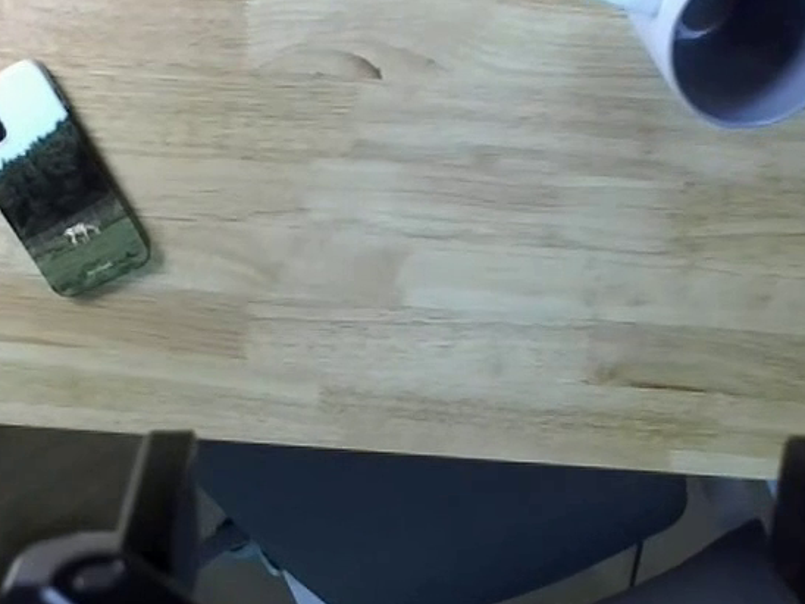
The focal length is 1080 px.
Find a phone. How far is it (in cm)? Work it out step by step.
Pixel: (19, 138)
Opposite edges: (1, 211), (94, 152)
Size in the image = √((94 - 1)² + (211 - 152)²) = 110 px
Physical size ≈ 7.3 cm
Depth = focal length · physical size / size in the image = 1080 · 7.3 / 110 = 71.7 cm
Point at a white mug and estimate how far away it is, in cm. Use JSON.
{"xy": [736, 3], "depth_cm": 61.0}
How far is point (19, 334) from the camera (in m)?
0.750
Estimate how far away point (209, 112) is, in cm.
66.4
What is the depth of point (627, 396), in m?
0.757
